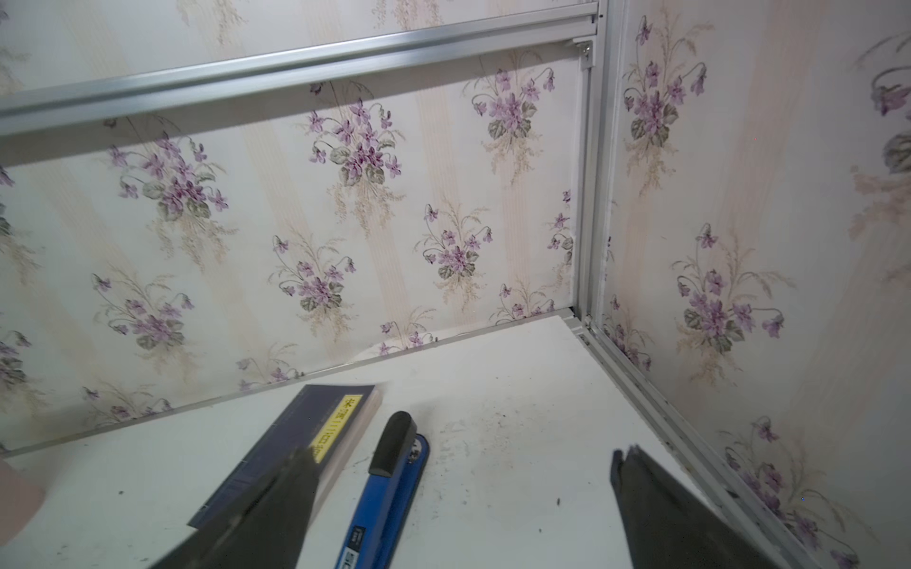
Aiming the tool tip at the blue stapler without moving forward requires seven centimetres left and twenty-one centimetres down.
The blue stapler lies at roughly thirty centimetres from the camera.
